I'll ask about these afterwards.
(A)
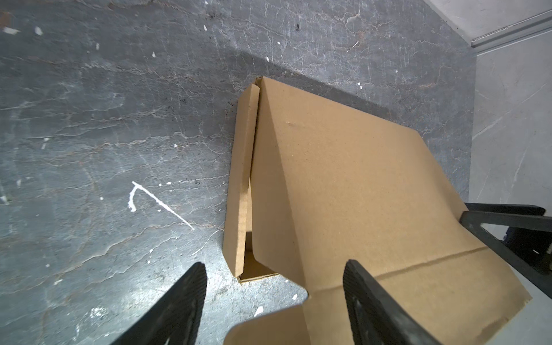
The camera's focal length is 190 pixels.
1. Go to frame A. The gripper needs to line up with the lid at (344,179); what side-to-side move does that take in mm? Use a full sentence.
The lateral offset of the lid at (344,179) from the gripper fingertips is 56 mm right.
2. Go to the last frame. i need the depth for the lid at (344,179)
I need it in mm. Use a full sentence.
Looking through the camera, the lid at (344,179) is about 154 mm away.
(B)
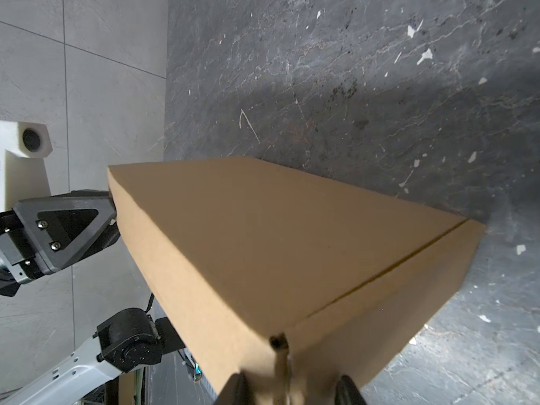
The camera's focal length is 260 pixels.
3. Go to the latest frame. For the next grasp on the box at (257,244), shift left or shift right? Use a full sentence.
Relative to the end effector, the box at (257,244) falls on the left.
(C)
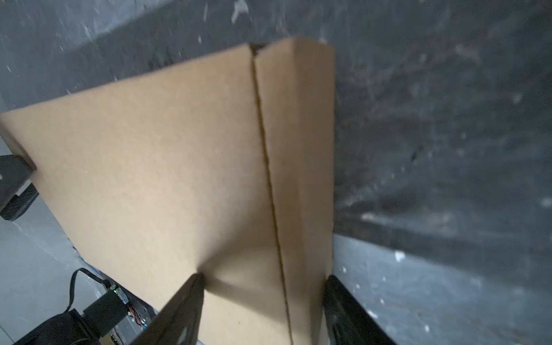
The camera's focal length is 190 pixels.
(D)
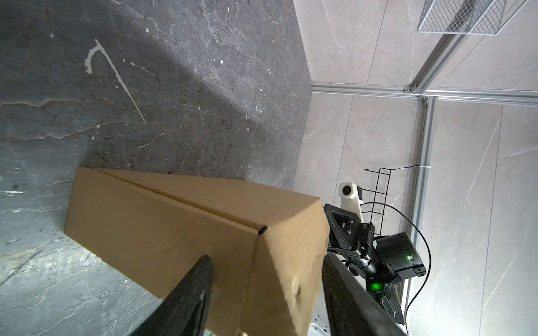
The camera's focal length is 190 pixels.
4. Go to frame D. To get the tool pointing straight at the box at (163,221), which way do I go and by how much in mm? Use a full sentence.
Depth aside, aligning with the box at (163,221) needs a move of 58 mm left and 11 mm up.
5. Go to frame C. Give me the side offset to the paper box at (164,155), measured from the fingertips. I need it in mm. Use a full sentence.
With respect to the gripper tips, the lateral displacement of the paper box at (164,155) is 39 mm left.
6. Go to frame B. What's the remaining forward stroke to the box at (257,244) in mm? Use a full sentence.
The approach depth from the fingertips to the box at (257,244) is about 47 mm.
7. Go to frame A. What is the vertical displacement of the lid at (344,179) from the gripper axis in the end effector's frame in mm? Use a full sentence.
The up/down offset of the lid at (344,179) from the tool axis, in the end effector's frame, is 8 mm up.
